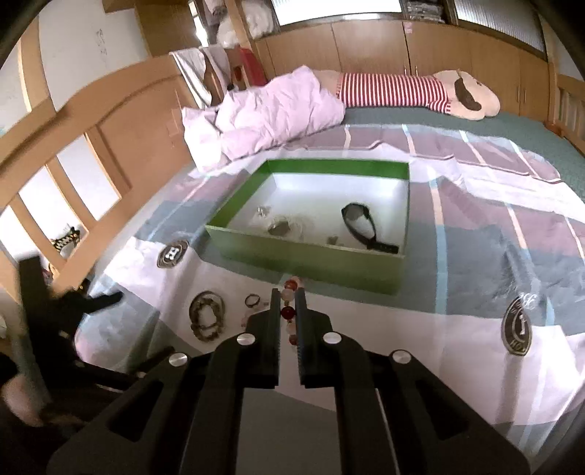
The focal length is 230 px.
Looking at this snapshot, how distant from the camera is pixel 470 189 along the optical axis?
33.1cm

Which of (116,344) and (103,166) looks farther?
(103,166)

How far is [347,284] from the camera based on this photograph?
0.27 meters

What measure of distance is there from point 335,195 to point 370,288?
0.682 ft

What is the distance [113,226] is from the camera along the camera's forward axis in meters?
0.48

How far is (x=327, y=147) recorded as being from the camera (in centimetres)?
59.4

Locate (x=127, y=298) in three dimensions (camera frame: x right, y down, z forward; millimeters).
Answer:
(-316, 119, 347)

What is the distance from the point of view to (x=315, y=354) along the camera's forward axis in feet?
0.23

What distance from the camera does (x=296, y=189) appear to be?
1.483 feet

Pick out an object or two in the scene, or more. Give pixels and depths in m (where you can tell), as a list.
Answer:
- wooden bed rail (91, 121)
- green box (310, 252): 0.255 m
- striped plush toy (402, 91): 0.747 m
- patterned sheet (475, 227): 0.268 m
- pink duvet (270, 113): 0.629 m

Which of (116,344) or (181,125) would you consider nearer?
(116,344)

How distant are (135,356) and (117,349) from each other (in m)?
0.06

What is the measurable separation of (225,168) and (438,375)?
68.7 cm

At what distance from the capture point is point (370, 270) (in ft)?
0.76

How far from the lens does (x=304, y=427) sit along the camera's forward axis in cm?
16.4

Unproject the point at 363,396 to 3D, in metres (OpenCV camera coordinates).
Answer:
(0.019, 0.041, 0.045)

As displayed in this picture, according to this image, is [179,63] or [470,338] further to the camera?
[179,63]

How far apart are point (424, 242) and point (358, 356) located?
288mm
